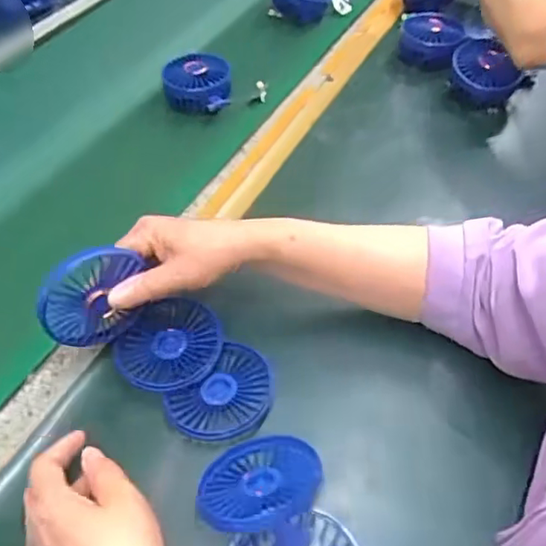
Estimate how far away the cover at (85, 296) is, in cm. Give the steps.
Endpoints: (36, 309), (137, 310)
True size: about 7.6 cm
Apparent size = sqrt((137 - 36)^2 + (310 - 309)^2) = 101 px
Focal length: about 580 px
Depth = focal length * true size / apparent size = 580 * 7.6 / 101 = 43.6 cm
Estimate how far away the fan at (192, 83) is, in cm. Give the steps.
Endpoints: (162, 83), (231, 83)
True size: about 9.0 cm
Apparent size = 231 - 162 = 69 px
Depth = focal length * true size / apparent size = 580 * 9.0 / 69 = 75.7 cm
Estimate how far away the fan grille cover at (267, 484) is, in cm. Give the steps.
Endpoints: (199, 482), (321, 482)
True size: about 8.6 cm
Apparent size = 321 - 199 = 122 px
Depth = focal length * true size / apparent size = 580 * 8.6 / 122 = 40.9 cm
